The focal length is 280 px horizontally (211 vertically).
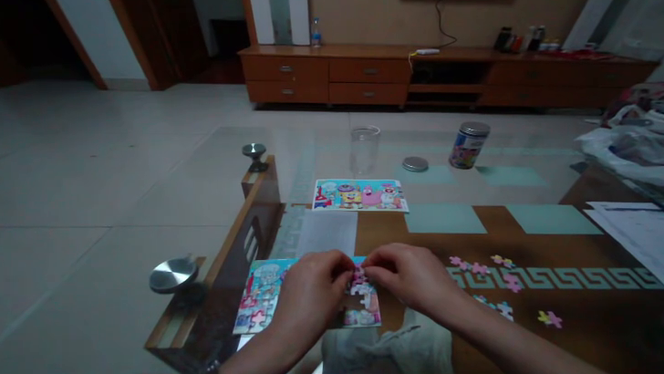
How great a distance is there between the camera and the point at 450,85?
5.145 ft

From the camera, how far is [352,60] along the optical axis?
4.786 ft

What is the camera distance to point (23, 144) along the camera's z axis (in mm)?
1416

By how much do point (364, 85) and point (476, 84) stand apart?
2.304 ft

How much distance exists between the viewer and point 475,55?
1.52 metres

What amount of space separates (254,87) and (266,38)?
47.0cm

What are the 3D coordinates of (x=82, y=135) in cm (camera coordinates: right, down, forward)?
(-126.2, -35.2, 148.3)

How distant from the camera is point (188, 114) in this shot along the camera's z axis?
1.74 m

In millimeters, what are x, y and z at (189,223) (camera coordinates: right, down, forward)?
(-481, 154, 1036)

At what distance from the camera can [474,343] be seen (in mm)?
248

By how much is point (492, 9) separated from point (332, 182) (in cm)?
197.7

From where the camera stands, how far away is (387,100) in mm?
1682

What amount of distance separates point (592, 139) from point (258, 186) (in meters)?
0.77

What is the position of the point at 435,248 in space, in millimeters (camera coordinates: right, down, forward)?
(265, 201, 748)

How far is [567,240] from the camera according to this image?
2.130 ft

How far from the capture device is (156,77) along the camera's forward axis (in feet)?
6.61

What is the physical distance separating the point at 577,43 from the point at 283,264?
95.52 inches

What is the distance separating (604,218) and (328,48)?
1.79m
